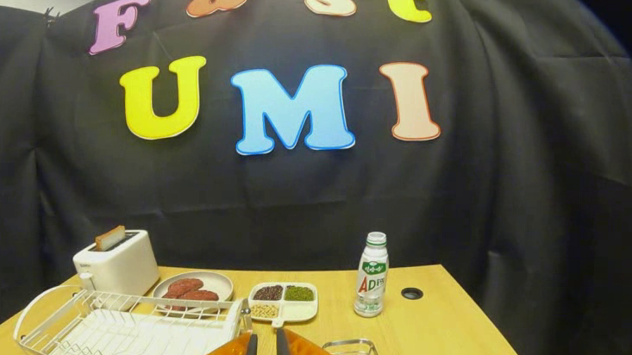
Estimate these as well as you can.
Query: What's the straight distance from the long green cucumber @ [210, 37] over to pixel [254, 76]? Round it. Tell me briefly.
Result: I don't see the long green cucumber anywhere in the frame.
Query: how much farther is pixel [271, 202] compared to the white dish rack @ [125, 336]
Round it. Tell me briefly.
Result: With the white dish rack @ [125, 336] set to zero depth, pixel [271, 202] sits at 0.47 meters.
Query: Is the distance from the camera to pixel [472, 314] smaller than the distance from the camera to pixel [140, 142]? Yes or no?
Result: yes
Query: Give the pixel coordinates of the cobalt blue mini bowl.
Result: I don't see the cobalt blue mini bowl anywhere in the frame.
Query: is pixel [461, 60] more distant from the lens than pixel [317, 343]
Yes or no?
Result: yes
